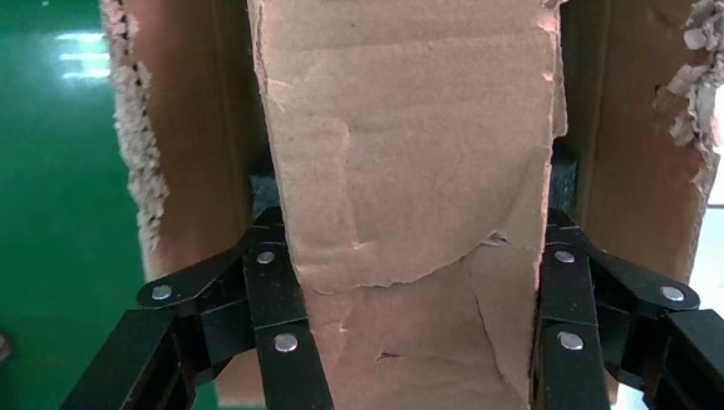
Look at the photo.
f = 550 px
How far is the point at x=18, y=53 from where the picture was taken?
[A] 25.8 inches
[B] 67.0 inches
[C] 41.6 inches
[C]
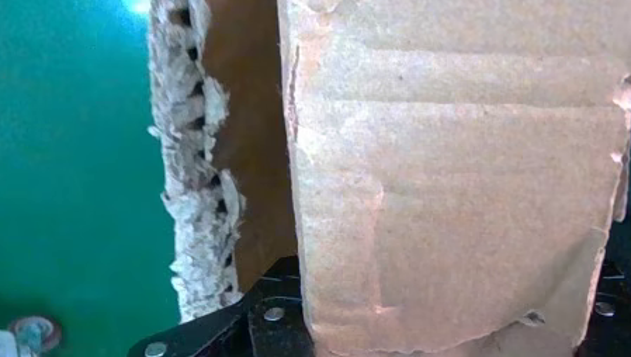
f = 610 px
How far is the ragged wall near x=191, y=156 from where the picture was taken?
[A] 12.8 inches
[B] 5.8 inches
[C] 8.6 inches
[B]
